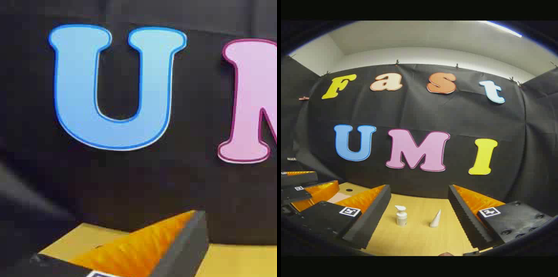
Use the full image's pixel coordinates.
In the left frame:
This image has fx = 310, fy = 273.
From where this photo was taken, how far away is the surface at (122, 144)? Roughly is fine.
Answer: about 0.77 metres
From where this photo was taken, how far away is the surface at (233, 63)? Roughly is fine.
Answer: about 0.67 metres
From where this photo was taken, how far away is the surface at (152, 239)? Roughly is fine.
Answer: about 0.14 metres
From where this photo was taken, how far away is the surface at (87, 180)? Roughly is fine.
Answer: about 0.86 metres
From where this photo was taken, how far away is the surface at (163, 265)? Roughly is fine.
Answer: about 0.11 metres
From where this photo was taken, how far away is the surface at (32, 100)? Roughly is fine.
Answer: about 0.83 metres
